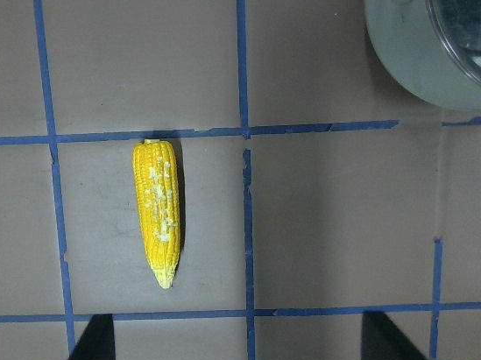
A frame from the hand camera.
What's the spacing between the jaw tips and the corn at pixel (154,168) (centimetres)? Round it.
The distance from the fingertips to the corn is 31 centimeters.
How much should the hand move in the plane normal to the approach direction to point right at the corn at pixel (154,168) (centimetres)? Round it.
The alignment correction needed for the corn at pixel (154,168) in the gripper's own frame is 7 centimeters to the left and 3 centimeters up.
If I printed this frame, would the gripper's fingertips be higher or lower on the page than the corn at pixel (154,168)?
In the frame, the gripper's fingertips appear lower than the corn at pixel (154,168).
